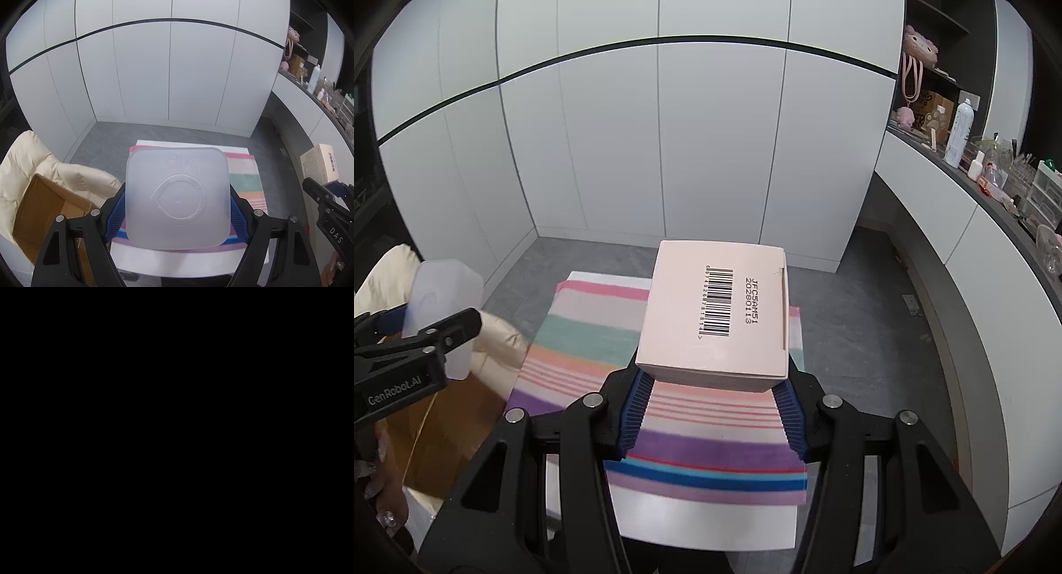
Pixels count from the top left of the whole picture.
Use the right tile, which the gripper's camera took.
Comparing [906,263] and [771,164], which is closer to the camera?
[771,164]

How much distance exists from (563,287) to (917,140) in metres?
1.239

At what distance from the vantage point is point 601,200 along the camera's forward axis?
4.174 feet

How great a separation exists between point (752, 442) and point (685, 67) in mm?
1145

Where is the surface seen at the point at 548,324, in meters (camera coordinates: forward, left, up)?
(0.526, 0.359, -0.102)

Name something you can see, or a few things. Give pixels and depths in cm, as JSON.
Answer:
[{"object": "pale pink carton", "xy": [714, 315], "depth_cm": 9.0}, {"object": "striped cloth", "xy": [663, 441], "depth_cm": 38.6}]

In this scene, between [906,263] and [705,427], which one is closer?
[705,427]

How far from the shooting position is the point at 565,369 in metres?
0.462

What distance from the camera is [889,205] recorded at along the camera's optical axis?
5.128 ft

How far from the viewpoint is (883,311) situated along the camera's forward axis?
117.7 cm

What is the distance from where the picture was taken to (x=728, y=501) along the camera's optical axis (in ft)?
1.035

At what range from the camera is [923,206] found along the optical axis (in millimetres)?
596

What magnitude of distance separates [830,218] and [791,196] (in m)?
0.222

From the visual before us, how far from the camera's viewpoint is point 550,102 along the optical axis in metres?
0.905

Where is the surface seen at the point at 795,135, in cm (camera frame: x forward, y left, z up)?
(91.7, -33.4, 56.3)

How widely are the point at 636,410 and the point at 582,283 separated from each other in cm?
61.5

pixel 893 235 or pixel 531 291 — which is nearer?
pixel 531 291

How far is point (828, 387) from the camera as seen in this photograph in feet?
2.991
